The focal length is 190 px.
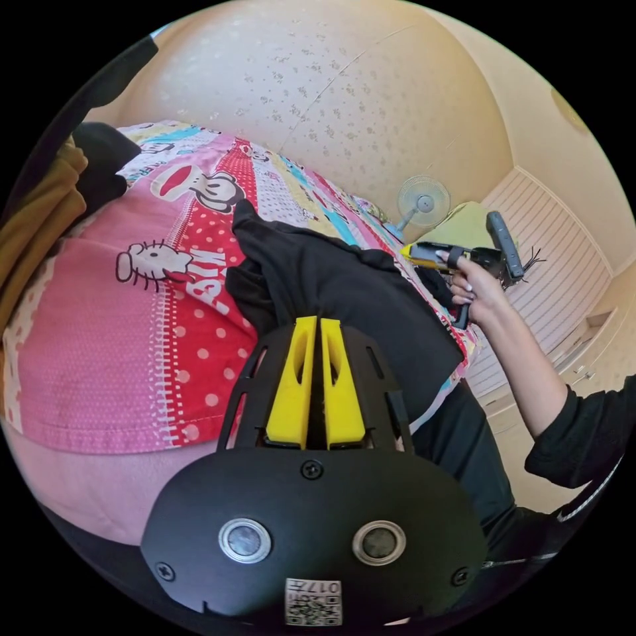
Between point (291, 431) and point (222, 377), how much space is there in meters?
0.059

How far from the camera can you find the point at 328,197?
885 mm

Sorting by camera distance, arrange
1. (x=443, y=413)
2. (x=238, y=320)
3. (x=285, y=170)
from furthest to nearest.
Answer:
(x=285, y=170)
(x=443, y=413)
(x=238, y=320)

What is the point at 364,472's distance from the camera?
1.76 inches

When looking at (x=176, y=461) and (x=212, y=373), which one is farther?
(x=212, y=373)

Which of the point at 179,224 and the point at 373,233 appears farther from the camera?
the point at 373,233

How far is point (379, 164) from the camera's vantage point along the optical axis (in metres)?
1.249

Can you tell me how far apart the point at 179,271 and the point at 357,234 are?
2.022 feet

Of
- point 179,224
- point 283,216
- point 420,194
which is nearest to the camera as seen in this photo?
point 179,224

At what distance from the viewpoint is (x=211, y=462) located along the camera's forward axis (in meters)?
0.044

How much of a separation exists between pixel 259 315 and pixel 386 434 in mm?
113

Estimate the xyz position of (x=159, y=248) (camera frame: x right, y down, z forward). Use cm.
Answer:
(-14.3, -6.8, 12.2)

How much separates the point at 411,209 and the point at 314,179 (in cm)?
85.2

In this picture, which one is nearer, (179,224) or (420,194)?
(179,224)

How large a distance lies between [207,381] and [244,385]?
0.106ft

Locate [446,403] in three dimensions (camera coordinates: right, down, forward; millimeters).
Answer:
(346, 214, 414)

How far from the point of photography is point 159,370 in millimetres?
76

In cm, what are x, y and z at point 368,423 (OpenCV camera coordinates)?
(1.9, 3.8, 6.4)

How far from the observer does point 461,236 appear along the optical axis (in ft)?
5.881

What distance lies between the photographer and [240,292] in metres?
0.135

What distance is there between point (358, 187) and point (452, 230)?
1.453 m

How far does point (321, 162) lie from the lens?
1147 millimetres

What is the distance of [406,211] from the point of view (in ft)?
4.369
